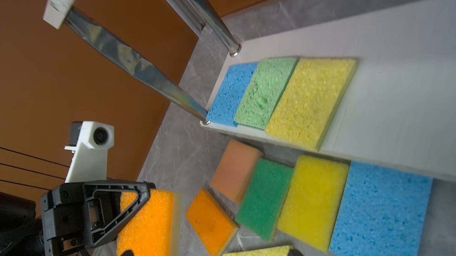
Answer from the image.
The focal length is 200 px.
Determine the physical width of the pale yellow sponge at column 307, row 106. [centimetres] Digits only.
7.8
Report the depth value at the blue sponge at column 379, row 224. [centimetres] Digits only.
23.0
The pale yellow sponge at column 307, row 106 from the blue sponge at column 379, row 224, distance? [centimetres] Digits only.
15.7
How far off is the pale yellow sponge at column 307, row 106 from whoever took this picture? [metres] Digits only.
0.269
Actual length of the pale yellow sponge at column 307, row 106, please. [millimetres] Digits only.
123
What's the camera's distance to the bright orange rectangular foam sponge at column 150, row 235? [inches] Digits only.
7.6
